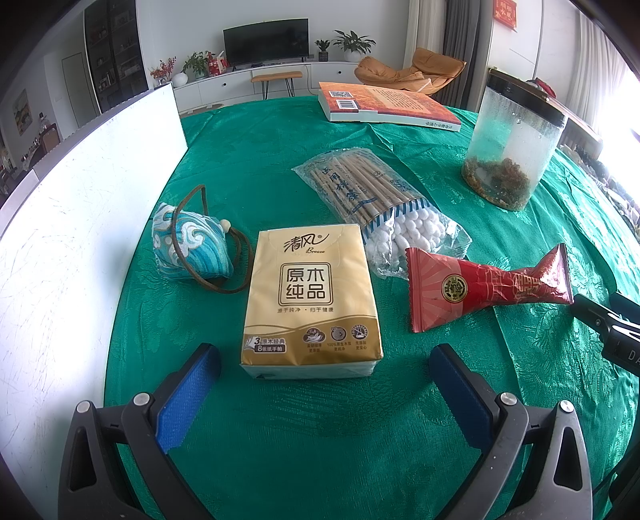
Depth reading at the blue pouch @ (191, 249)?
A: 11.3 centimetres
B: 22.9 centimetres
A
Is the red packet @ (486, 286) less than 6 centimetres from the camera?
A: No
B: Yes
A
What's the straight distance from the blue pouch @ (191, 249) over to the red packet @ (486, 286)?
A: 15.1 centimetres
B: 8.1 centimetres
A
What's the distance to the tissue pack @ (311, 305) from the camera position?
A: 9.9 centimetres
B: 5.3 centimetres
A
Find the distance between the tissue pack @ (311, 305) and the surface at (269, 166).
A: 16.7 centimetres
B: 8.9 centimetres
A
I want the depth gap: how far behind the surface at (269, 285) is the surface at (149, 155)?
A: 12.7 centimetres
B: 6.1 centimetres
C: 1.4 centimetres
D: 2.9 centimetres
B
How long would a straight line from the surface at (371, 117) to the surface at (307, 145) be?
A: 2.8 centimetres
B: 11.3 centimetres
C: 5.6 centimetres
B
Depth to the surface at (307, 145), please.
A: 23.9 centimetres
B: 11.7 centimetres
A
